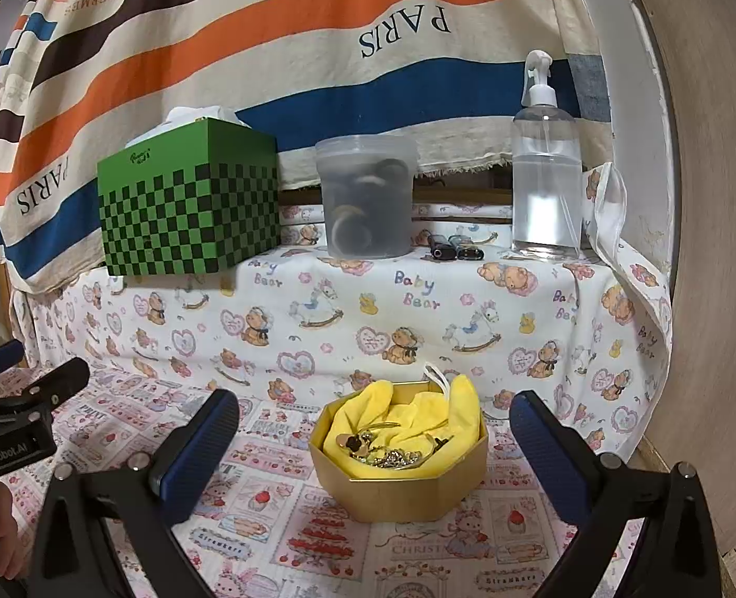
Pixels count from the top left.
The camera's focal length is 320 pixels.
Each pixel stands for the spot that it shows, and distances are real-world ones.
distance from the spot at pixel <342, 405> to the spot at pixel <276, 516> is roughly 10.6 centimetres
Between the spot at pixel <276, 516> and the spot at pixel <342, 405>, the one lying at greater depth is the spot at pixel <342, 405>.
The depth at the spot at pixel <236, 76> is 28.9 centimetres.
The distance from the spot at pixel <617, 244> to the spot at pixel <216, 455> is 30.3 centimetres.
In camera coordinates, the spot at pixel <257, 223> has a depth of 31.0 centimetres.
